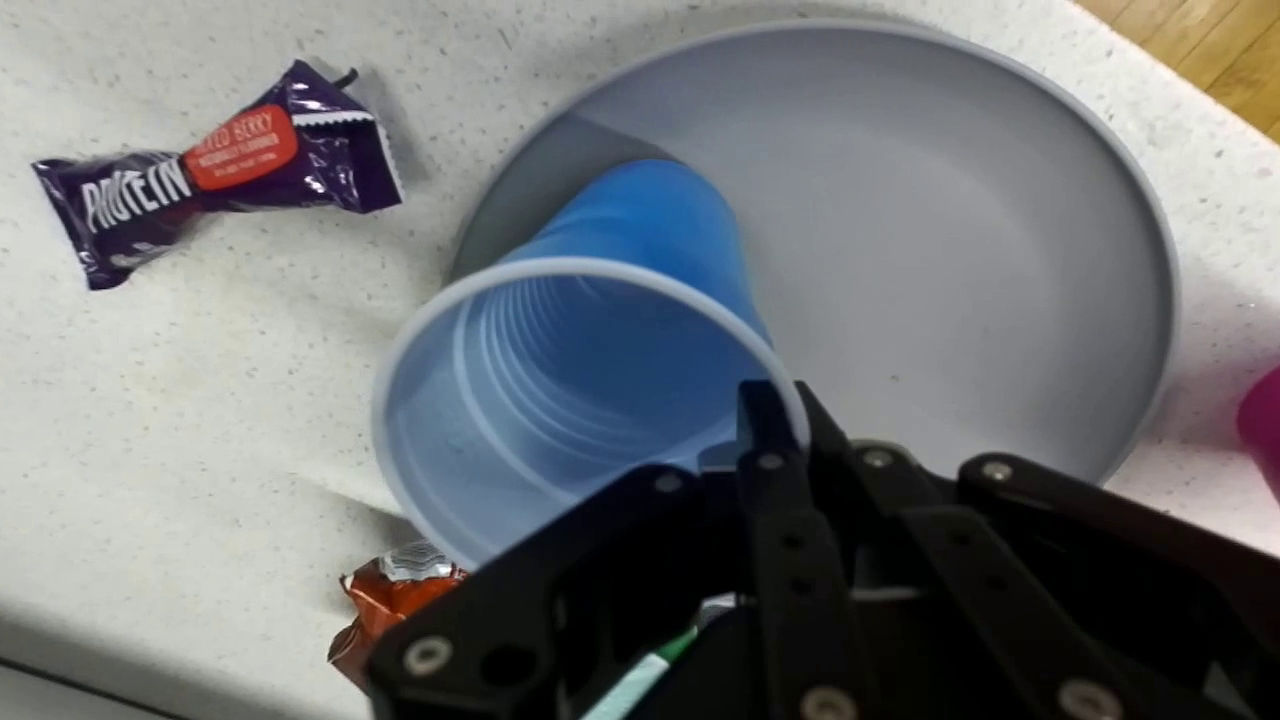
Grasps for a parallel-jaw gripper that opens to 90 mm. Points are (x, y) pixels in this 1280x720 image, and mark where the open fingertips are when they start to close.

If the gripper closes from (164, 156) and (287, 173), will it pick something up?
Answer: No

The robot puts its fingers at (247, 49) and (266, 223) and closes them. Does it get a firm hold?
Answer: Yes

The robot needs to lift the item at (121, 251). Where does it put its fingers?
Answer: [[183, 103], [264, 221]]

